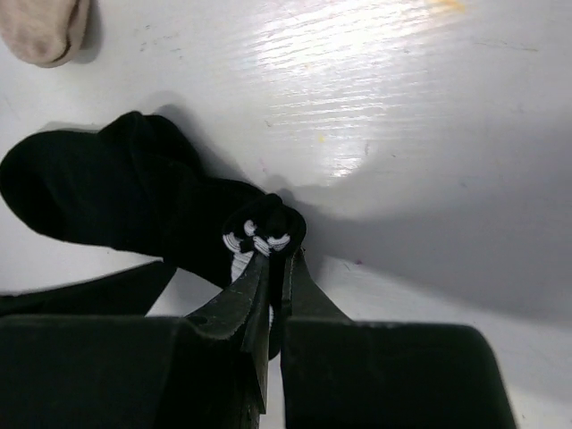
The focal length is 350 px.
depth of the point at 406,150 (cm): 11.6
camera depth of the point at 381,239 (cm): 13.6
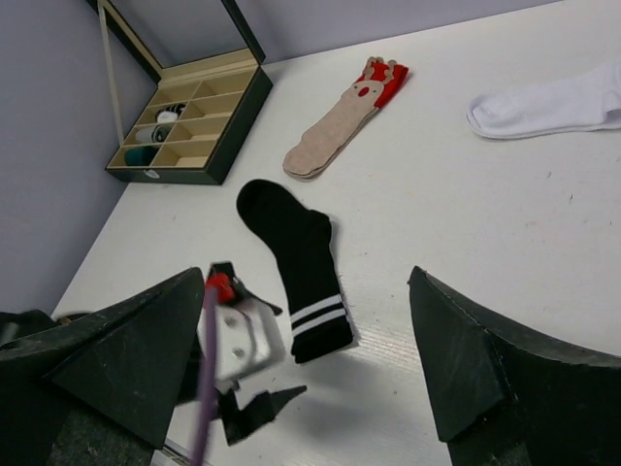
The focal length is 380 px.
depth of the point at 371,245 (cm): 47.5
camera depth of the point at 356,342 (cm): 42.3
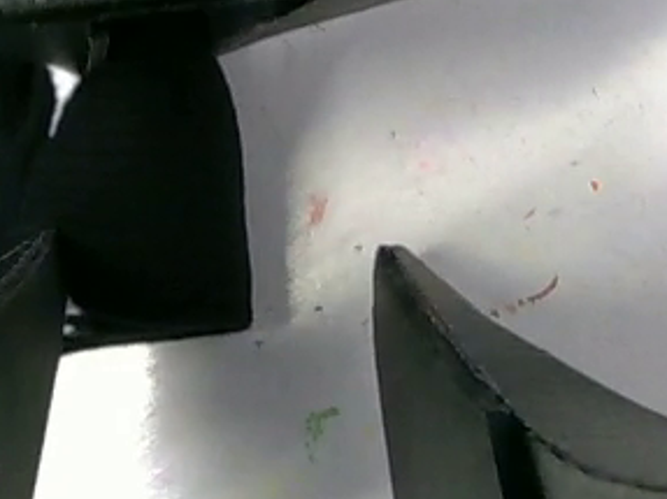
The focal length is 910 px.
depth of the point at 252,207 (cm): 17.5
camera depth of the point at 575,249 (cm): 16.9
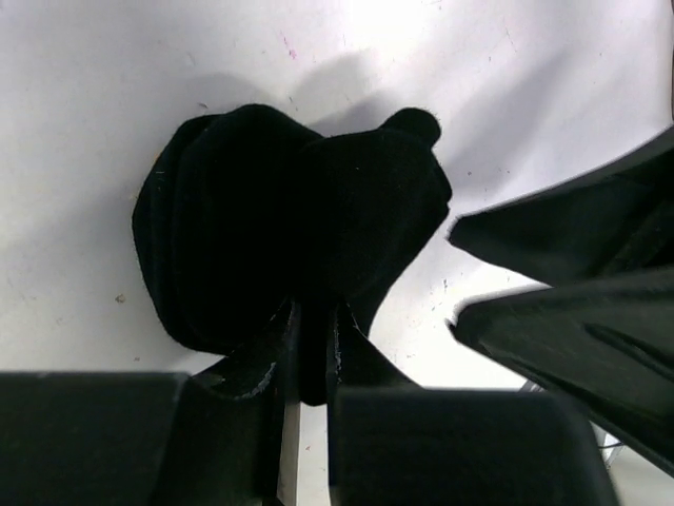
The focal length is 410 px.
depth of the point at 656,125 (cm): 38.0
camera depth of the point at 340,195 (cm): 13.2
